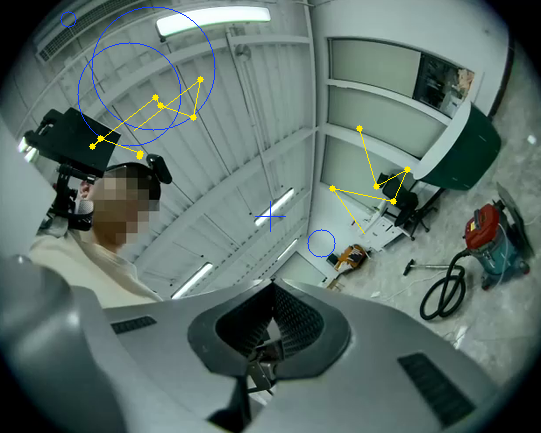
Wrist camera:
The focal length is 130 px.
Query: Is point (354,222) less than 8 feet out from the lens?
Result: No.
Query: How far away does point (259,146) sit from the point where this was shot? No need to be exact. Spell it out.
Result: Six feet.
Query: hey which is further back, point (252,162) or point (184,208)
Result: Point (252,162).
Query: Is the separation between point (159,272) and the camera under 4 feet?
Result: No.
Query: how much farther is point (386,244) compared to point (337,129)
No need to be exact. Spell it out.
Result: Two feet.
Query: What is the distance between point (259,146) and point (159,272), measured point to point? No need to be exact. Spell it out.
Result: Nine feet.
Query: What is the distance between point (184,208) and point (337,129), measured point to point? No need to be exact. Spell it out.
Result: Ten feet.
